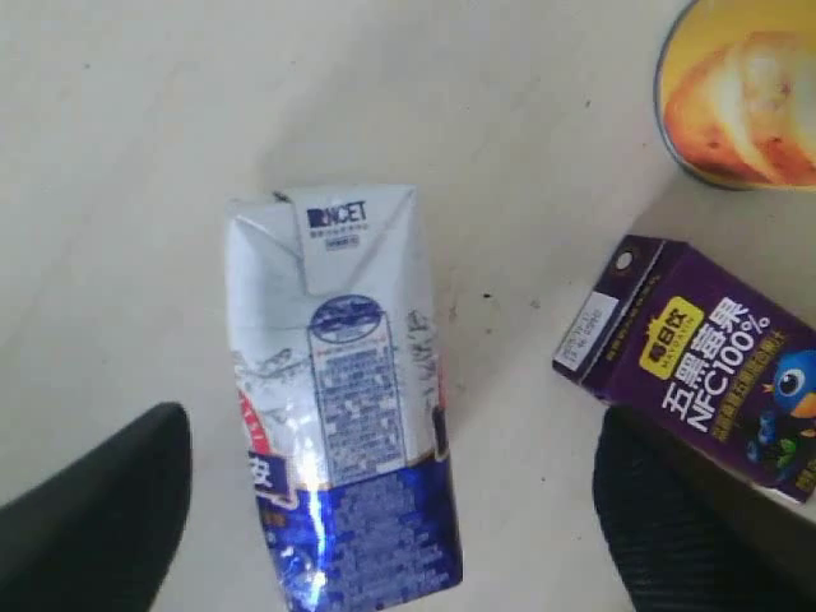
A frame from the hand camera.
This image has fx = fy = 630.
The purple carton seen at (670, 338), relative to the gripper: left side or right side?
right
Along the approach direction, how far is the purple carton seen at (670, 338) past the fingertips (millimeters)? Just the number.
63
